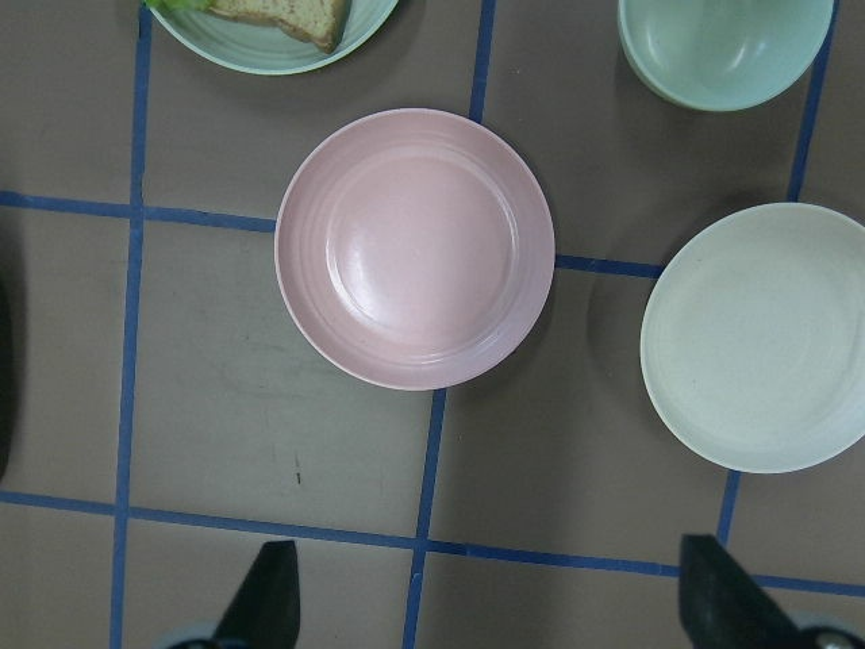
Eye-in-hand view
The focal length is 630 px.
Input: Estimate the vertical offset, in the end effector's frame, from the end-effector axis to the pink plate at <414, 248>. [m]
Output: 0.083 metres up.
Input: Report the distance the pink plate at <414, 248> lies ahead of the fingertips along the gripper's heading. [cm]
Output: 32.3 centimetres.
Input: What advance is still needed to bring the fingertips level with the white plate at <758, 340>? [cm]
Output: 31.9 centimetres.
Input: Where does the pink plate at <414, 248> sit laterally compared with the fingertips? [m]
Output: 0.029 metres left.
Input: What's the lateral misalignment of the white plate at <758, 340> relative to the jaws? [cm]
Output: 23.4 centimetres right.
